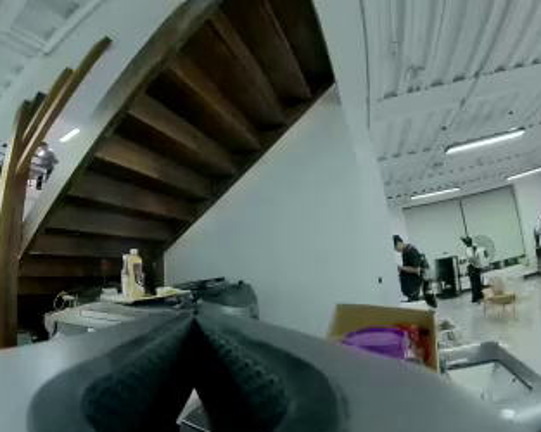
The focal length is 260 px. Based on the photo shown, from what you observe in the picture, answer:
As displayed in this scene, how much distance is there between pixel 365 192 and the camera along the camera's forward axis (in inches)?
73.99

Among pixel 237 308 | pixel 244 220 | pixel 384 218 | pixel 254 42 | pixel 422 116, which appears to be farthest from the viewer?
pixel 422 116

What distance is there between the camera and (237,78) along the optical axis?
1.357m

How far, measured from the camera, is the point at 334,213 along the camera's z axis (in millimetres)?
1932

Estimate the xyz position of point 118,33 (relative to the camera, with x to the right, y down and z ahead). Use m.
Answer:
(-0.720, -0.922, 0.964)

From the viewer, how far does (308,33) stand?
1.473 metres

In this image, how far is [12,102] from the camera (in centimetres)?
117.9

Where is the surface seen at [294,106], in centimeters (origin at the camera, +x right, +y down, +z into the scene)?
(21.7, -86.0, 199.4)

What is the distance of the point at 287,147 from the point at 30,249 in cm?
196.2

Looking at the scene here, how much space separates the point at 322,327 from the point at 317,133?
142.4 centimetres

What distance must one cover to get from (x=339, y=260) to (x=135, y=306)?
1.407m

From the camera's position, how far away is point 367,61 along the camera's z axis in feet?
5.103

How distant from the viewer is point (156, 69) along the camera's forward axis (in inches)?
36.38

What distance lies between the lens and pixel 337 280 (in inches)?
74.08

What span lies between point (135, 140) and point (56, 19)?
921 mm

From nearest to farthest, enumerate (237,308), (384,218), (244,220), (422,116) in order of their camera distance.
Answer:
(237,308)
(244,220)
(384,218)
(422,116)

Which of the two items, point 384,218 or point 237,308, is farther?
point 384,218

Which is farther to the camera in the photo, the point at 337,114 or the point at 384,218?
the point at 384,218

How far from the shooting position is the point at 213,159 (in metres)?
1.699

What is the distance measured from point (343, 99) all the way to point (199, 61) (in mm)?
1229

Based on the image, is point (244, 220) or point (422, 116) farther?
point (422, 116)

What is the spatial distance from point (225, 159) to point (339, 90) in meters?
0.996

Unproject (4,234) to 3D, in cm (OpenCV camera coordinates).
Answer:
(-155.4, 16.0, 104.8)
